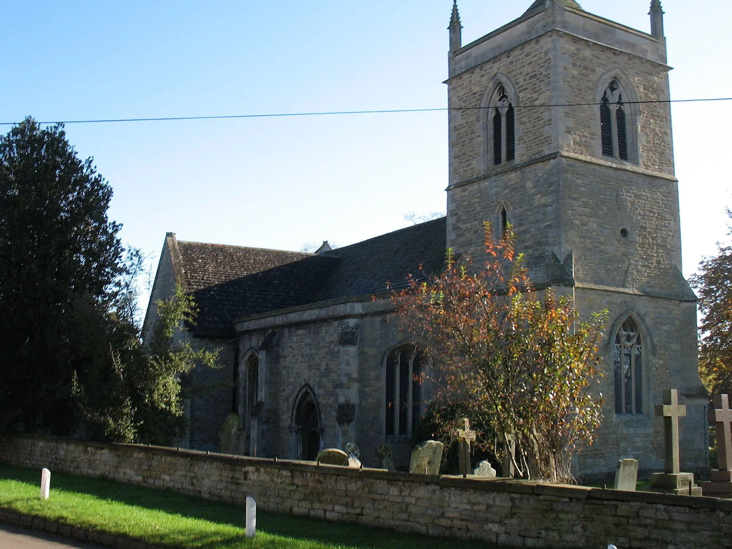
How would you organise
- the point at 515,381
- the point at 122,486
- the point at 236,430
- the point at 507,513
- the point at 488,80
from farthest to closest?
1. the point at 488,80
2. the point at 236,430
3. the point at 122,486
4. the point at 515,381
5. the point at 507,513

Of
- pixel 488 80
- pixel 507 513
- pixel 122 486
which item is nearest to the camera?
pixel 507 513

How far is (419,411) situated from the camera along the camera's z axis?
2298 centimetres

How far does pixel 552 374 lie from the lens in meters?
11.6

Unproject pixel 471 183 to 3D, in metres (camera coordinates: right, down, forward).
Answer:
(3.20, -2.76, 23.26)

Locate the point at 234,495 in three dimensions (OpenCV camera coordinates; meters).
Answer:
(-2.27, 3.83, 13.35)

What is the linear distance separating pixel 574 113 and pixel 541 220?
331 cm

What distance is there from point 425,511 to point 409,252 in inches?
629

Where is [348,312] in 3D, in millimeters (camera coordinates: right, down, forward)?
(-515, 1124, 22960)

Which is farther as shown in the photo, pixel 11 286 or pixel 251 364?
pixel 251 364

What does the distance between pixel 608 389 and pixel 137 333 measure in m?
12.0

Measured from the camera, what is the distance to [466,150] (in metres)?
23.8

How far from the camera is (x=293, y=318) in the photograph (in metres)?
25.0

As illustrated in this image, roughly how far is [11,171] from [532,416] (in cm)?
1744

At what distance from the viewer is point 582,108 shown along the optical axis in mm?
21536

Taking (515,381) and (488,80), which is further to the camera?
(488,80)

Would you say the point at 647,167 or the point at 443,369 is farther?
the point at 647,167

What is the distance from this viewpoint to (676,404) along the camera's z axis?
11.3m

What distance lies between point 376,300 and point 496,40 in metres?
8.73

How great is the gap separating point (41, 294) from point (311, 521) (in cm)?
1286

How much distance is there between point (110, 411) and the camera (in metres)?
17.2

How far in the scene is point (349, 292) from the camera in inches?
1086

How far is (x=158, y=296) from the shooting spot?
102 feet
